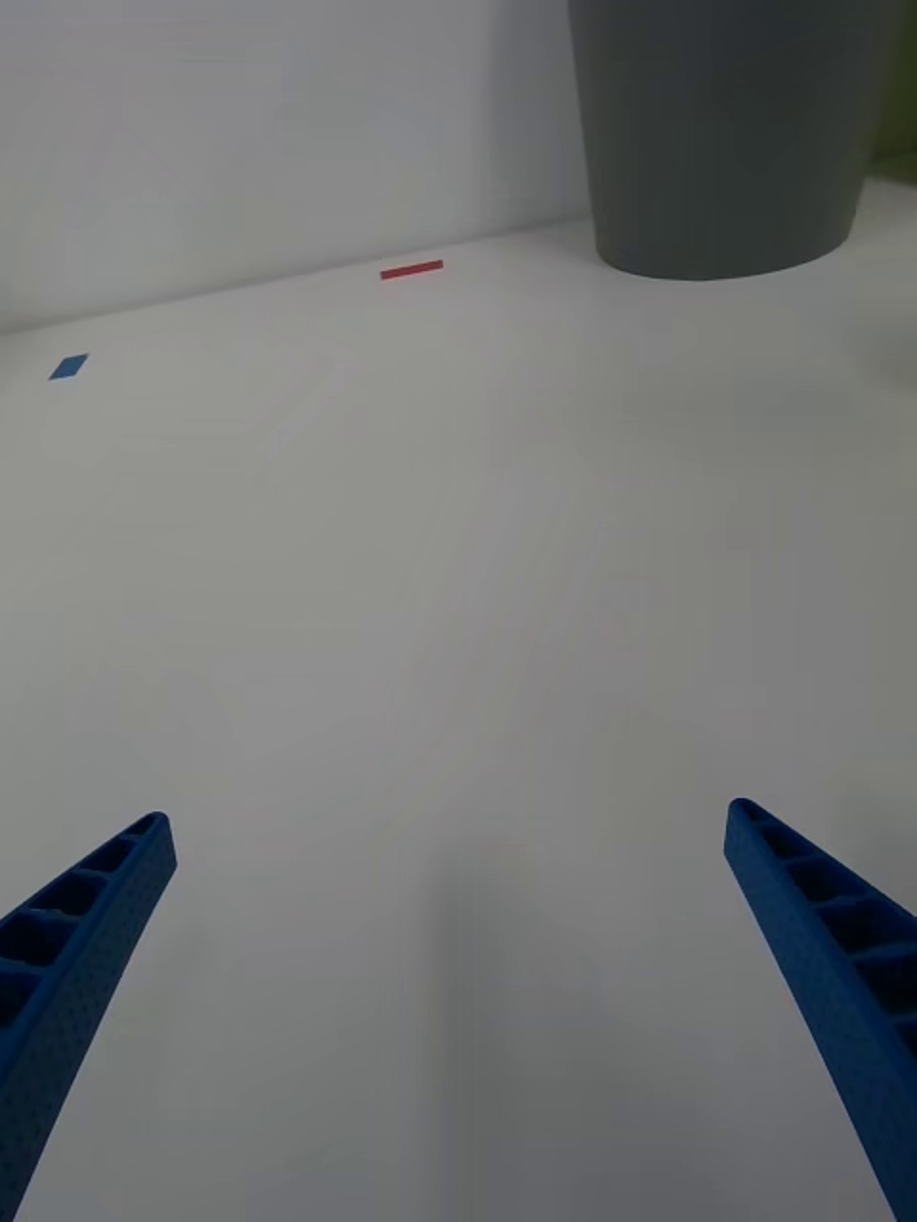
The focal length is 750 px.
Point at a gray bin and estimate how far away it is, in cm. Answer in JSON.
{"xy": [688, 138], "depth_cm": 39.1}
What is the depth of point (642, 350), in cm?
38.5
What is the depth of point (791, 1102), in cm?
14.4
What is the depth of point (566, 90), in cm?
51.2
